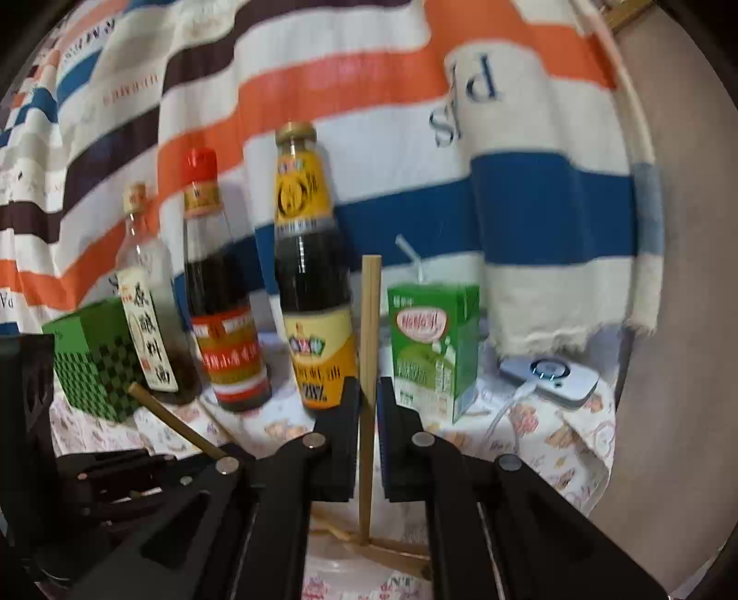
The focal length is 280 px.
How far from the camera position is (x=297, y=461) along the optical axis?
0.07 m

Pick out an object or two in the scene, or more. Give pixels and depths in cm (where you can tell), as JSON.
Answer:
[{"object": "striped blanket", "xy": [369, 116], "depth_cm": 19.6}, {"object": "green checked box", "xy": [92, 365]}]

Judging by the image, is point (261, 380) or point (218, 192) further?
point (261, 380)

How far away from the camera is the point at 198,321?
0.22 metres

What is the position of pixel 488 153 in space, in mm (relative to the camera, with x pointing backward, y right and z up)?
(-126, 66, 86)

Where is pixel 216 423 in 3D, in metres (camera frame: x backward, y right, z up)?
(-0.229, -0.146, -0.109)

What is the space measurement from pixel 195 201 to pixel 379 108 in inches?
7.07

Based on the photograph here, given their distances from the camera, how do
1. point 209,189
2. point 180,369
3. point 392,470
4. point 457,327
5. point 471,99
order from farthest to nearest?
point 180,369 → point 209,189 → point 457,327 → point 471,99 → point 392,470

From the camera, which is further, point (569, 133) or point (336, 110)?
point (336, 110)

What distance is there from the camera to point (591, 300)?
14.0cm

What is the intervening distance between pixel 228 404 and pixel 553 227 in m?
0.30

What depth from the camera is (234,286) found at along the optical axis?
0.767ft

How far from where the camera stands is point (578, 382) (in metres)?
0.19

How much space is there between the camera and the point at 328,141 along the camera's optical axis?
0.660 feet

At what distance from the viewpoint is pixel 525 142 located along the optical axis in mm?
113

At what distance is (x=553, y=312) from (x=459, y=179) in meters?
0.14

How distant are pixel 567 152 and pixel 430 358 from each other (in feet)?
0.57

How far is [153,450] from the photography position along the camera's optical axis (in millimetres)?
245
